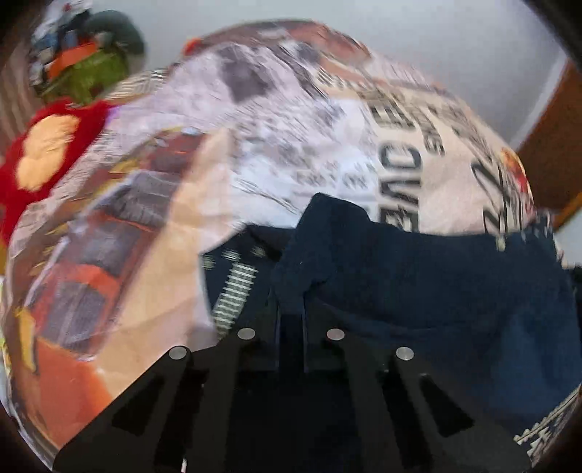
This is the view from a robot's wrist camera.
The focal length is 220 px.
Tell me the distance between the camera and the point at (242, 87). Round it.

27 cm

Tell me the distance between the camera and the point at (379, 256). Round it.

15 cm

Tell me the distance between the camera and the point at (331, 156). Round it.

18 cm

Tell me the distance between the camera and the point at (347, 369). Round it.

6 cm

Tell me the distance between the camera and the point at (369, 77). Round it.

35 cm

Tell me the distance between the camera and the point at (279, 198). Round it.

18 cm

